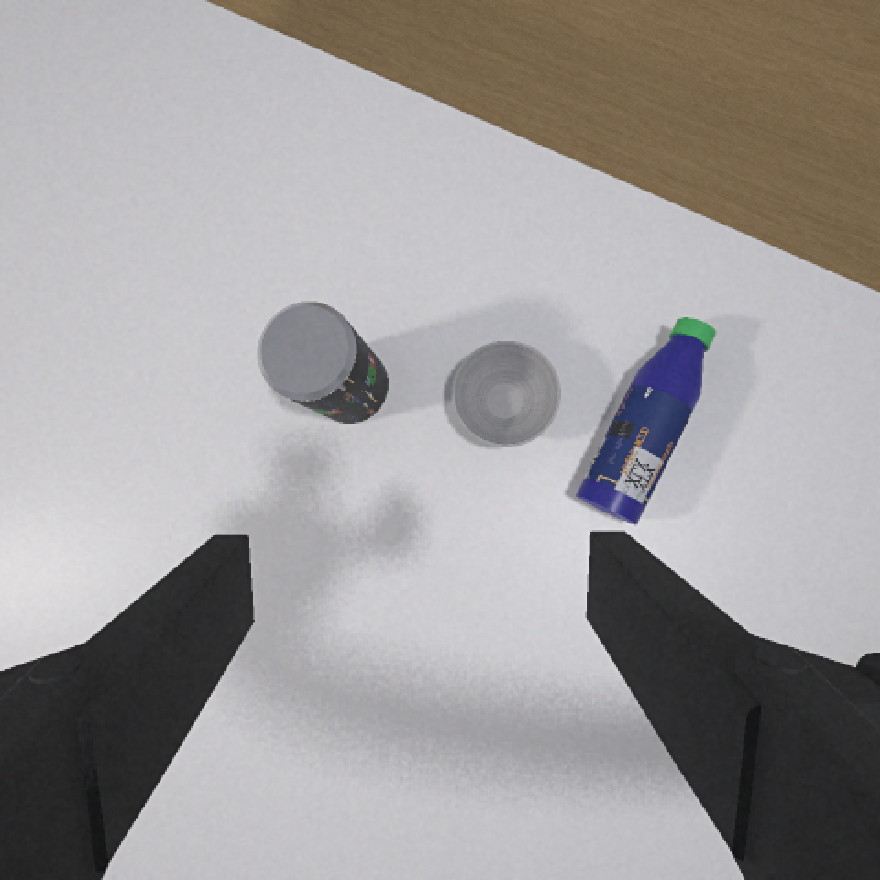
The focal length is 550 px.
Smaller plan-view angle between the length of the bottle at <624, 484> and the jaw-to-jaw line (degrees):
62
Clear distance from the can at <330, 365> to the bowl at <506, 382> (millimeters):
56
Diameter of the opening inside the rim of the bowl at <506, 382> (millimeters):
78
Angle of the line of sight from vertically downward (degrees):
8
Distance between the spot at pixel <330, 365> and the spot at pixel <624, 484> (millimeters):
221
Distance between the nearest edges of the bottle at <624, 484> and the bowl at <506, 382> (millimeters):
41
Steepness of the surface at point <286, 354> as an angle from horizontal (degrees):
0
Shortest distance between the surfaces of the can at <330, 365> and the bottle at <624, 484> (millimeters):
171
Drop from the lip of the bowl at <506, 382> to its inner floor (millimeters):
33
